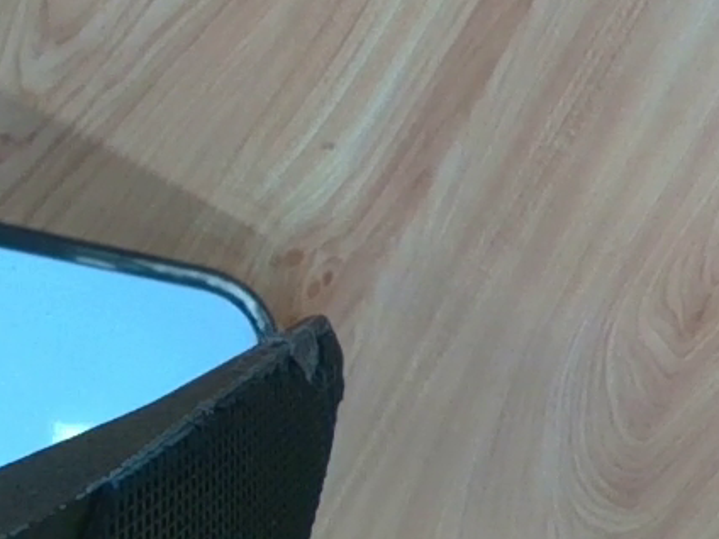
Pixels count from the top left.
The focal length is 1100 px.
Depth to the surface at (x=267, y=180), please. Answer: 13.4 in
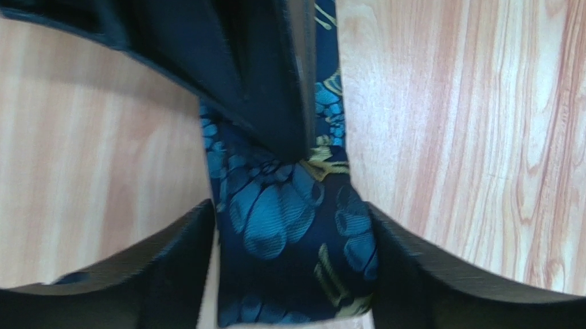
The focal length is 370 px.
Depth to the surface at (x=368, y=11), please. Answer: 7.0 in
